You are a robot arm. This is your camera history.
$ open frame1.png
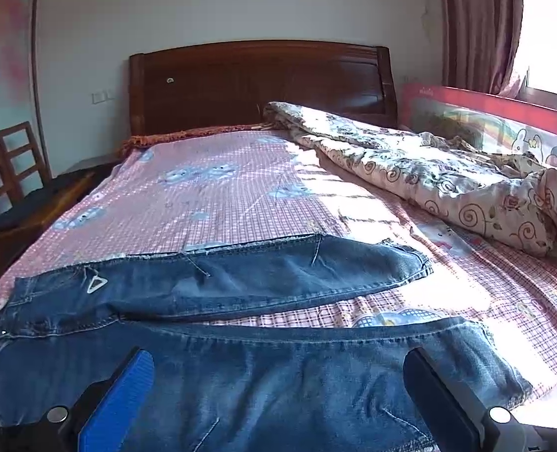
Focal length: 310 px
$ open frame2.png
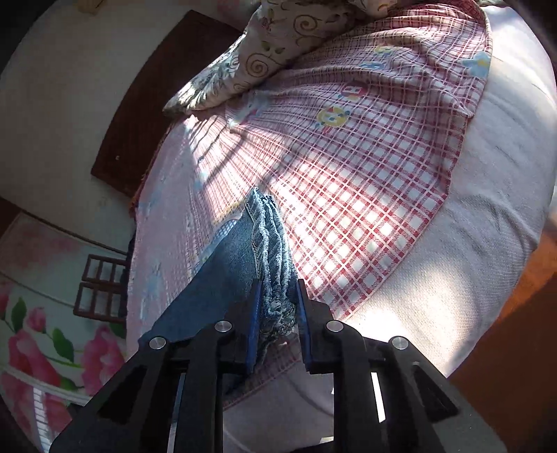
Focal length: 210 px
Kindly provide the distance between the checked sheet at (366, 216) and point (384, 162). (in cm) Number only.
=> 4.7
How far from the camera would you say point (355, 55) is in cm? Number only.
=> 19.6
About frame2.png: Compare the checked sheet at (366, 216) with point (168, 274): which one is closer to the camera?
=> checked sheet at (366, 216)
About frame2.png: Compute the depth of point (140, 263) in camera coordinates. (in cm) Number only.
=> 77.5
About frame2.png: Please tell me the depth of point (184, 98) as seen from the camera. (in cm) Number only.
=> 100.4
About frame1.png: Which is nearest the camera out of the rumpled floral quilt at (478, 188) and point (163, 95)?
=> rumpled floral quilt at (478, 188)
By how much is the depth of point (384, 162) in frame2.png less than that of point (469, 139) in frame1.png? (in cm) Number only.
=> 122.0
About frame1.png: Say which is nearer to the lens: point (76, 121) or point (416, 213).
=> point (416, 213)
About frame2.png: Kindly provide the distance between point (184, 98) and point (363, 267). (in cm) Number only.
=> 134.8
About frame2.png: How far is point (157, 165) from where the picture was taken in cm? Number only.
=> 120.9
